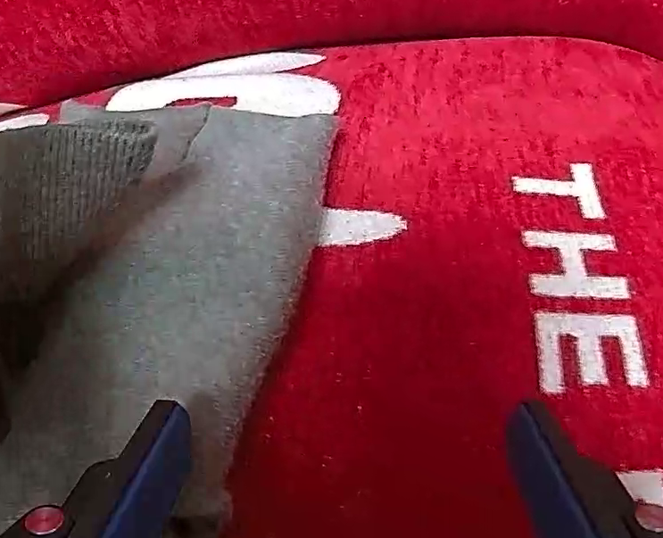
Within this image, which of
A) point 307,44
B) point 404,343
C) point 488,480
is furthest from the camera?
point 307,44

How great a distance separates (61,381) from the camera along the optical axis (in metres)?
0.15

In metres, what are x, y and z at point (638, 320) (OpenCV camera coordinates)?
(0.096, 0.016, 0.153)

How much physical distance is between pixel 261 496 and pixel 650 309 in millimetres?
131

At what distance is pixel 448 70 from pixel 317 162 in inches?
4.44

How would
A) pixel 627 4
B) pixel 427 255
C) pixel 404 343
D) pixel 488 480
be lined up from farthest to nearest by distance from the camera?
pixel 627 4, pixel 427 255, pixel 404 343, pixel 488 480

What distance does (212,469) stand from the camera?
12.6cm

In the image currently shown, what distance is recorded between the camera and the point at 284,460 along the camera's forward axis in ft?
0.47

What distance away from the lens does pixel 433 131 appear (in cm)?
23.1

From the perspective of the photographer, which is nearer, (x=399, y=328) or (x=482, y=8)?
(x=399, y=328)

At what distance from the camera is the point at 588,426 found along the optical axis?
0.13 meters

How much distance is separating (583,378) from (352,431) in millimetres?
68

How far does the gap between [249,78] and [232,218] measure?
0.13 metres

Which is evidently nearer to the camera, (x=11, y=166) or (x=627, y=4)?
(x=11, y=166)

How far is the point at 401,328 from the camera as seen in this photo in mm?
166

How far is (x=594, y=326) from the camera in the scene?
15.4cm

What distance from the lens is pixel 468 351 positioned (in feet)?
0.51

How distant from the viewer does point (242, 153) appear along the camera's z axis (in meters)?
0.21

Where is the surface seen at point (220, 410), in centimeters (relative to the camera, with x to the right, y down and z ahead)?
(-2.9, 3.7, 13.8)

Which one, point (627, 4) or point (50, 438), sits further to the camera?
point (627, 4)

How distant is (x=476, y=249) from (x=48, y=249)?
140 mm

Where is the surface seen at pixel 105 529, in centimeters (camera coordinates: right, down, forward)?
(-3.6, 4.1, 7.5)
